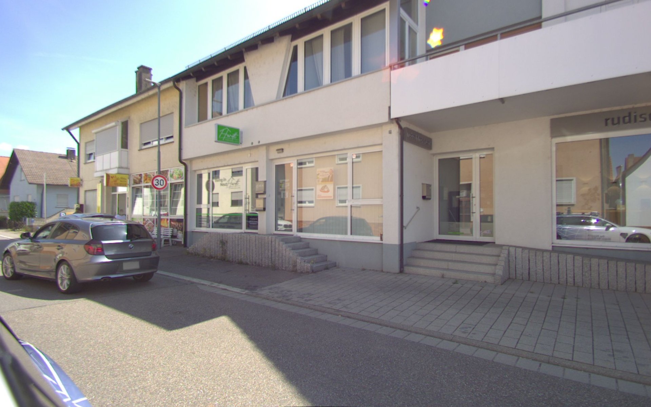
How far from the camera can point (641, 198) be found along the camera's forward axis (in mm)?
10042

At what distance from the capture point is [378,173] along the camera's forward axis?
8701mm

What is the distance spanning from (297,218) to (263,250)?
1478 millimetres

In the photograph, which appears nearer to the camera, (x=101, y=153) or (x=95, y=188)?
(x=101, y=153)

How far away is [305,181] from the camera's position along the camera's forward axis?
1034 cm

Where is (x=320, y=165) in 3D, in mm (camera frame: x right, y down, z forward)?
(-4, -1068, 9953)

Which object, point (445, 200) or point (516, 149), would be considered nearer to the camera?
point (516, 149)

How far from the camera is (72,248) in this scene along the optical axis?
6308 mm

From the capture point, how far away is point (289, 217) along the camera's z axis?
11.5 m

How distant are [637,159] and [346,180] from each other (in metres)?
8.80

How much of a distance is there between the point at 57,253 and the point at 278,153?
19.5ft

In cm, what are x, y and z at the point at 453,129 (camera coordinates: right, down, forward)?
(349, -186, 889)

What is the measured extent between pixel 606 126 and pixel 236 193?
28.1 meters

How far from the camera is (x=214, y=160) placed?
496 inches

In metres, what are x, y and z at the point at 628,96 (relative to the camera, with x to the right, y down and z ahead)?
(5.80, -1.94, 6.38)

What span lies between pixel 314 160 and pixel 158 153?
8.83m

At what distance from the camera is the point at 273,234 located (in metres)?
10.7

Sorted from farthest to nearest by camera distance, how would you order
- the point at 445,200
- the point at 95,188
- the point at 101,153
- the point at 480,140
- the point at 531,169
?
1. the point at 95,188
2. the point at 101,153
3. the point at 445,200
4. the point at 480,140
5. the point at 531,169

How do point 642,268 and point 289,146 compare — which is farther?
point 289,146

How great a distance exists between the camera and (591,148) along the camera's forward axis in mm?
10621

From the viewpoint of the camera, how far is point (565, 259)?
6591 millimetres

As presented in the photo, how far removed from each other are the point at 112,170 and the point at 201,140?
25.3ft

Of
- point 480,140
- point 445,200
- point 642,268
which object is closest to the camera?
point 642,268
